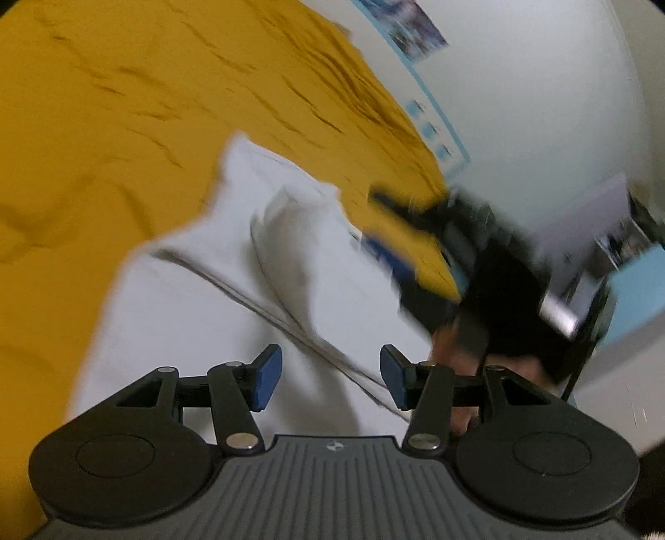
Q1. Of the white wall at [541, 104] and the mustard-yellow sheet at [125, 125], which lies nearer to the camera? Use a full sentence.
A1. In the comparison between the white wall at [541, 104] and the mustard-yellow sheet at [125, 125], the closer to the camera is the mustard-yellow sheet.

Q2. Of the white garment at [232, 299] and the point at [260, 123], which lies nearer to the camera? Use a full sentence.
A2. In the comparison between the white garment at [232, 299] and the point at [260, 123], the closer to the camera is the white garment at [232, 299].

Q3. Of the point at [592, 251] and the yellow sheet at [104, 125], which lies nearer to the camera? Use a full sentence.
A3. In the comparison between the point at [592, 251] and the yellow sheet at [104, 125], the closer to the camera is the yellow sheet at [104, 125].

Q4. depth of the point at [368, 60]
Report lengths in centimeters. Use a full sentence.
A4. The point at [368, 60] appears at a camera distance of 159.7 cm.

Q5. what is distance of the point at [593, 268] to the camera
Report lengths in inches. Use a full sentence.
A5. The camera sees the point at [593, 268] at a depth of 69.5 in.

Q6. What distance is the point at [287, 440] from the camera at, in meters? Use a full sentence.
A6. The estimated depth of the point at [287, 440] from the camera is 0.062 m.

